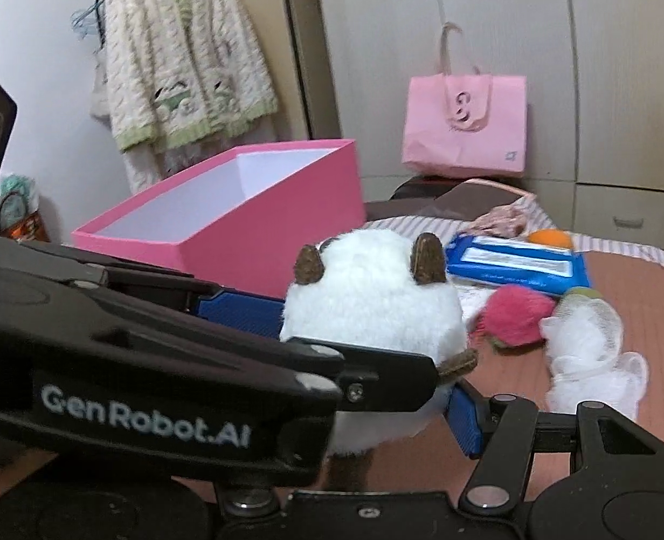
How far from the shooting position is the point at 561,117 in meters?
0.902

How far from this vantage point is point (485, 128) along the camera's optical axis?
900 millimetres

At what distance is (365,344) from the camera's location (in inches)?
4.46

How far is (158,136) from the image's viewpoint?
1.053 meters

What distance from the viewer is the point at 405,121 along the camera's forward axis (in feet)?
3.612

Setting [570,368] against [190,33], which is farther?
[190,33]

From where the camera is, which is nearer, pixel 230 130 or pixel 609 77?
pixel 609 77

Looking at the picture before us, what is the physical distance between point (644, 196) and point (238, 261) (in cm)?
113.8

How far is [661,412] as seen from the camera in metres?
0.188

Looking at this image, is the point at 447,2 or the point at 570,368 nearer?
the point at 570,368

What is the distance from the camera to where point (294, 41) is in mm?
899

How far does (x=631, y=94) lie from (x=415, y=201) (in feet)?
2.474

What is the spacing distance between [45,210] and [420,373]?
1.680m

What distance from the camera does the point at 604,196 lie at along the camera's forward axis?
94.6 centimetres

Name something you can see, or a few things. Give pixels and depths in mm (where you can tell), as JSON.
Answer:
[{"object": "pink paper bag", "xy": [465, 125], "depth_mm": 923}, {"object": "orange ball", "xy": [552, 237], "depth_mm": 347}, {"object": "pink plush ball", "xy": [517, 314], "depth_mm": 263}, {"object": "white mesh puff", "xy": [595, 362]}, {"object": "blue wipes pack", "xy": [519, 262], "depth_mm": 307}, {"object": "pink cloth", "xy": [503, 219], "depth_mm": 372}]

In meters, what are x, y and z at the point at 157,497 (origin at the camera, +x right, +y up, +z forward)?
(-0.030, -0.036, 0.054)

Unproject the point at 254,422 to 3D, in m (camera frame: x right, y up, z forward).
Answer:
(-0.013, -0.025, 0.062)

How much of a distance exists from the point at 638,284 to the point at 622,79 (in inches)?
32.67
